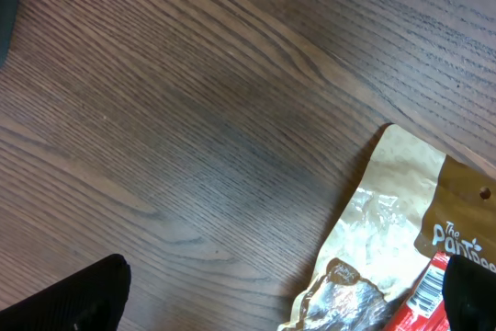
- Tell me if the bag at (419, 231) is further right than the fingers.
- Yep.
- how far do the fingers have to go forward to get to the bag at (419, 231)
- 8.1 cm.
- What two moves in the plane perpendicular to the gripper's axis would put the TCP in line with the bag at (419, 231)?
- 8.8 cm right, then 4.8 cm down.
